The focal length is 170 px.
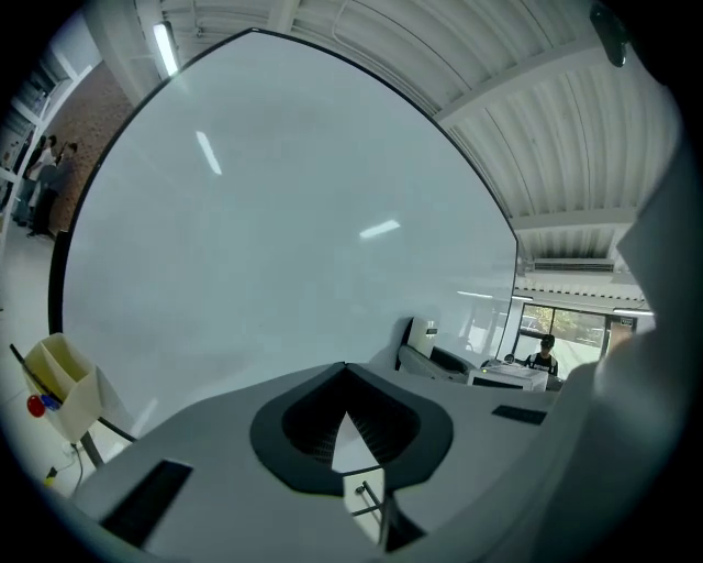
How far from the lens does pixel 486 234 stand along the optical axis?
406 mm

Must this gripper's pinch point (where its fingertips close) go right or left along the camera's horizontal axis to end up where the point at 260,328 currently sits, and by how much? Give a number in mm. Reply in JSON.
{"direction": "left", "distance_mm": 116}

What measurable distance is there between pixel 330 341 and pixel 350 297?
7.0 centimetres

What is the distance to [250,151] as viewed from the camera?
169 mm

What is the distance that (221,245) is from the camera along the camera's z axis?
167 millimetres

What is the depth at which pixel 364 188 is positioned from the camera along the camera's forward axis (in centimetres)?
23.6

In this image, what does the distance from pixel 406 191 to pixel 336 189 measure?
136 mm

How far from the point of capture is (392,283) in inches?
10.40

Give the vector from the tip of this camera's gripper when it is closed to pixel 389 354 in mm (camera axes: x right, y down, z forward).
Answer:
(66, 85, 161)

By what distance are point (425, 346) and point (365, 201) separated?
0.816 ft

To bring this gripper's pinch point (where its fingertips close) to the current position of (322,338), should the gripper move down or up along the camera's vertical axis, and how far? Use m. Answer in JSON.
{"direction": "down", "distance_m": 0.034}

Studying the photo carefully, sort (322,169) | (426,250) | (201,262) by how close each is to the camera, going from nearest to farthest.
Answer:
(201,262), (322,169), (426,250)

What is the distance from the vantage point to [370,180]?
0.240m

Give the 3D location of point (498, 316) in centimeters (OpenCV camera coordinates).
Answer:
(55.0, 14.7, 47.4)

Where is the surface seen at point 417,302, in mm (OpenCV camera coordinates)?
(131, 50, 290)

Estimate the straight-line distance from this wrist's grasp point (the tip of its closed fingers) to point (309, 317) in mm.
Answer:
120

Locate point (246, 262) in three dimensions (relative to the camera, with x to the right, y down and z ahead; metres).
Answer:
(-0.120, -0.016, 0.180)

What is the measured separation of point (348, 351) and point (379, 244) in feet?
0.559

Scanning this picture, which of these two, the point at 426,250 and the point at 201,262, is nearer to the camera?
the point at 201,262

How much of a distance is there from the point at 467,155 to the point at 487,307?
5.833ft

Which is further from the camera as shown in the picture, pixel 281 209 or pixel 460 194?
pixel 460 194

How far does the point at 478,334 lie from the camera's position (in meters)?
0.410

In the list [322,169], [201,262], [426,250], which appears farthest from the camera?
[426,250]

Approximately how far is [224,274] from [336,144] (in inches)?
9.48

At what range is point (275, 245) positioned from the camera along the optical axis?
0.631ft

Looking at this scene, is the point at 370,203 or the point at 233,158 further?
the point at 370,203

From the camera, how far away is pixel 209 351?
0.538 feet
